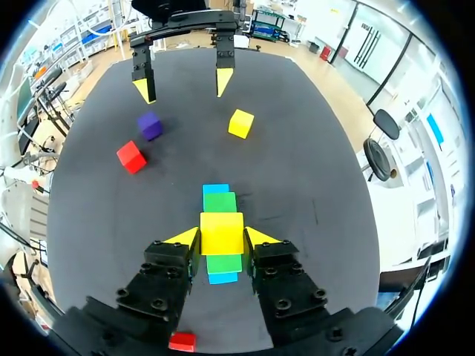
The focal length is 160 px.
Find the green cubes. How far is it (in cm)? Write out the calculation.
Position in the image: (220, 202)
Edges: (203, 202), (235, 202)
Size in pixels = 235 - 203 = 32 px
Real size: about 2.9 cm
Distance = focal length * real size / size in pixels = 160 * 2.9 / 32 = 14.5 cm
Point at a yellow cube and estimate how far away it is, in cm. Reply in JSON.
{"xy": [222, 232], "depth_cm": 11.3}
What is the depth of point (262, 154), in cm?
24.1
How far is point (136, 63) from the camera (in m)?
0.137
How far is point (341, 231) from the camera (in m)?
0.199
